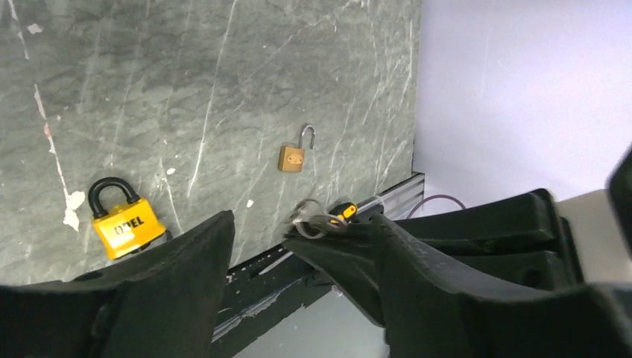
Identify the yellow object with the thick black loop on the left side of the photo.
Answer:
It is a yellow padlock with a black shackle.
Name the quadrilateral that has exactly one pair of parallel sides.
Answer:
A trapezoid (or trapezium).
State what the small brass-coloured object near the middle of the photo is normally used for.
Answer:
It is normally used to fasten things shut so that they can't be opened without unlocking it.
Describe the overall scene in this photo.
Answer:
A scuffed grey surface with pale scratches and marks holds a yellow padlock with a black shackle and a small brass padlock that is open. Dark gripper parts fill the lower part of the view, with a dark rail behind them. A plain pale surface takes up the right side.
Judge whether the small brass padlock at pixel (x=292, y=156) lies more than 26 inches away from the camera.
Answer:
No.
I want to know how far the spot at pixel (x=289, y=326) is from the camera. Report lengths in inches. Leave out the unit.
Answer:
19.3
